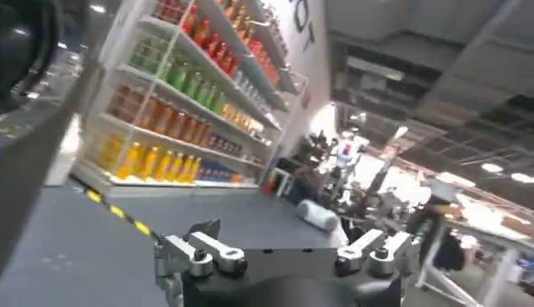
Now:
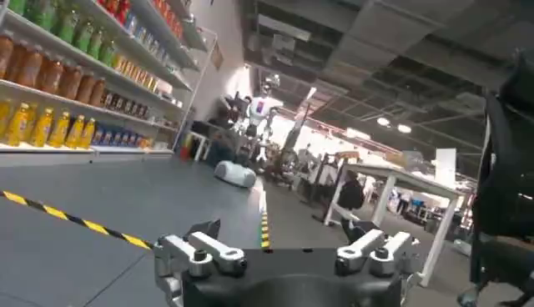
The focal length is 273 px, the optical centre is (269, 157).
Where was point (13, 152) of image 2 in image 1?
[141, 185]
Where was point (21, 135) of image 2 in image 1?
[149, 172]
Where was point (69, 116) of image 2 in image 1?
[182, 156]
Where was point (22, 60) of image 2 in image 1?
[158, 113]
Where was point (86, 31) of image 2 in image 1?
[204, 87]
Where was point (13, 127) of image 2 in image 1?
[145, 165]
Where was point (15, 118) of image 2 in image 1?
[147, 158]
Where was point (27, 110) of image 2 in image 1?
[156, 152]
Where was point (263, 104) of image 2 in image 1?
[350, 147]
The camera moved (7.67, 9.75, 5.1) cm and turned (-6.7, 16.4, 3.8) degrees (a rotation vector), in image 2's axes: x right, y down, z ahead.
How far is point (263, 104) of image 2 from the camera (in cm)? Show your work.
In image 1: (350, 147)
Lens distortion: small
With the camera's turn undone = (350, 147) rotated by (6.7, -16.4, -3.8) degrees = (268, 113)
Parallax in y = 113 - 104 = 9 px, too small to triangulate
Estimated depth ~ 382.9 cm
